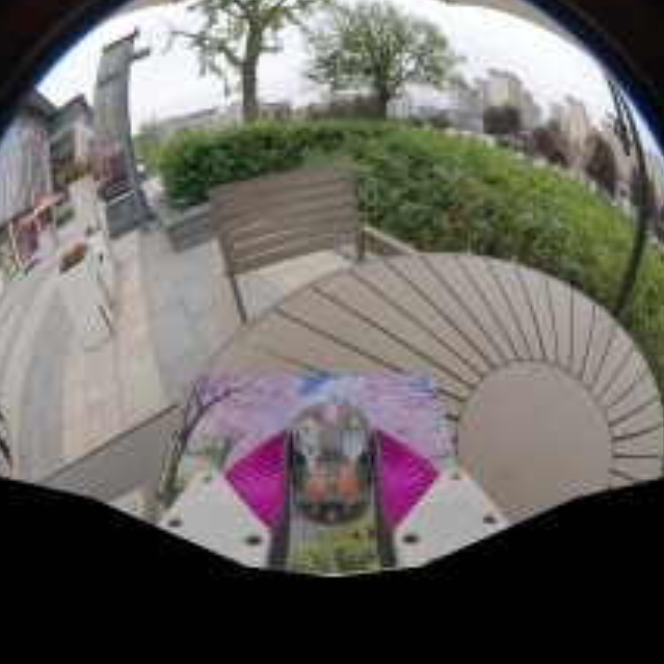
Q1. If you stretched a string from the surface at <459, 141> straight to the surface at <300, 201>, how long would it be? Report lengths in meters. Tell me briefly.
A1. Somewhere around 2.7 meters.

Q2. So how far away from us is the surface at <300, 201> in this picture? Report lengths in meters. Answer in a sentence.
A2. It's 0.8 meters away.

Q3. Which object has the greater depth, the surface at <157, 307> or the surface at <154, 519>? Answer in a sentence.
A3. The surface at <157, 307>, it's more distant.

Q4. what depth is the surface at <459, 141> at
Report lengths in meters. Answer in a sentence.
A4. I'd estimate 2.3 meters.

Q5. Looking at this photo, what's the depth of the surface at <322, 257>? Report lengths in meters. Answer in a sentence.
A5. The camera is 2.2 meters from the surface at <322, 257>.

